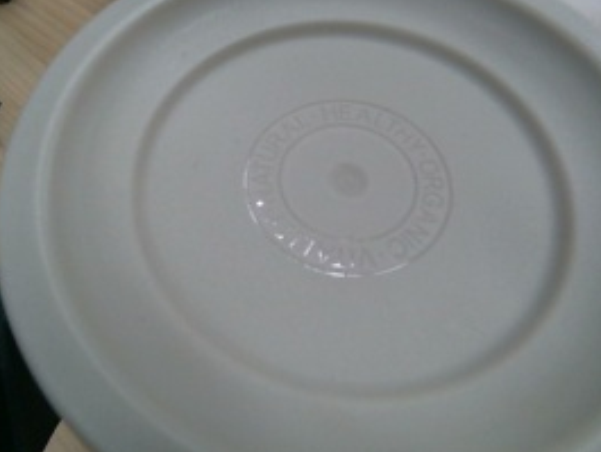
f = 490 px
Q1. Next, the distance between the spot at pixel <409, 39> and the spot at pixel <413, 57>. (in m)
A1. 0.004 m

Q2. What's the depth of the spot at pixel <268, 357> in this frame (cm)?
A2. 6.5 cm

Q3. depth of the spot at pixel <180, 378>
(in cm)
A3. 6.1 cm

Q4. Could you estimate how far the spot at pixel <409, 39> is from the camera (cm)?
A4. 8.9 cm

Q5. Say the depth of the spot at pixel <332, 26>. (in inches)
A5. 3.5 in

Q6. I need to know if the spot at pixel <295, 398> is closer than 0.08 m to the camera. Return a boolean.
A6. true

